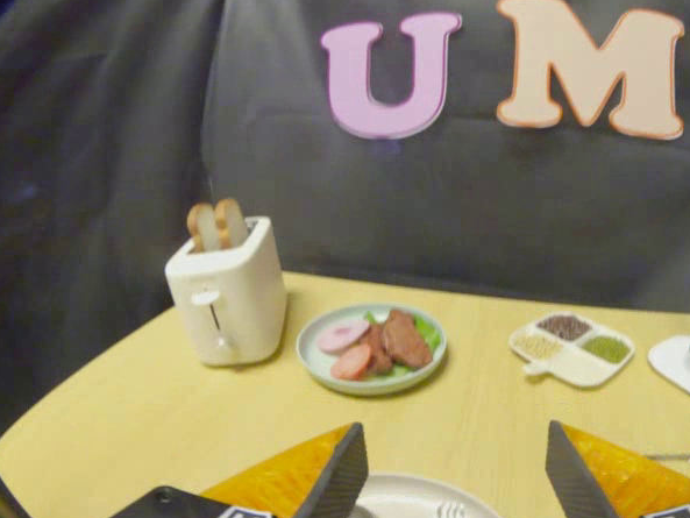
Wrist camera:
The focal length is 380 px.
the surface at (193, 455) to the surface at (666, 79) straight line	100.8 cm.
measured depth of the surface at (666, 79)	44.2 cm.
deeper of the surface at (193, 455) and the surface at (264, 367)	The surface at (264, 367).
